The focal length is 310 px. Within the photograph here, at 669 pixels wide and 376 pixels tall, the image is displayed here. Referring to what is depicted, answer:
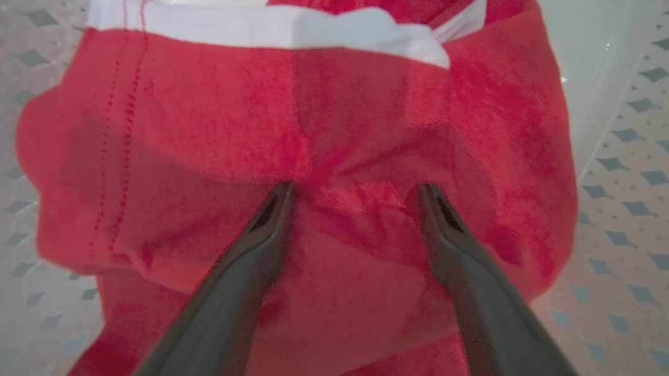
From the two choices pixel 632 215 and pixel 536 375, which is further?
pixel 632 215

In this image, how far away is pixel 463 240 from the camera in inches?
3.18

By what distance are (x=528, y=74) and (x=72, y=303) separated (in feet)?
0.619

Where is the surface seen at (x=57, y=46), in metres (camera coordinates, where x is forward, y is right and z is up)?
(0.086, -0.079, 0.040)

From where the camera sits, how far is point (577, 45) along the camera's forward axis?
0.412 ft

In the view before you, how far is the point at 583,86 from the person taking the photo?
129 millimetres

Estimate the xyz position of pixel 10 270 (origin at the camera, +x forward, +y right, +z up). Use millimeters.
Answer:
(93, -98, -25)

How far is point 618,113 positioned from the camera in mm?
124

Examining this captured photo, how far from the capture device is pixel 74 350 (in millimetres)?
109

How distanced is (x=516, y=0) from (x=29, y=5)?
0.154 m

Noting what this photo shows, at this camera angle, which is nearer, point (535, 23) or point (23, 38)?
point (23, 38)

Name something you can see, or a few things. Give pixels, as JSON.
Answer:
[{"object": "red cloth", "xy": [322, 116]}]

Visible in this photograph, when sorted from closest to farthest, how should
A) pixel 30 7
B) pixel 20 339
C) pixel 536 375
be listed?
pixel 536 375, pixel 30 7, pixel 20 339

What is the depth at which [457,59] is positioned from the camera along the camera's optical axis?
0.363 ft

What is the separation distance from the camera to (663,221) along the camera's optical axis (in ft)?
0.327

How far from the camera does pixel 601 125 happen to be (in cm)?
12.8

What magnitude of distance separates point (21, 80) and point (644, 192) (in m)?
0.206

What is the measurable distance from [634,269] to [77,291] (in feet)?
0.670
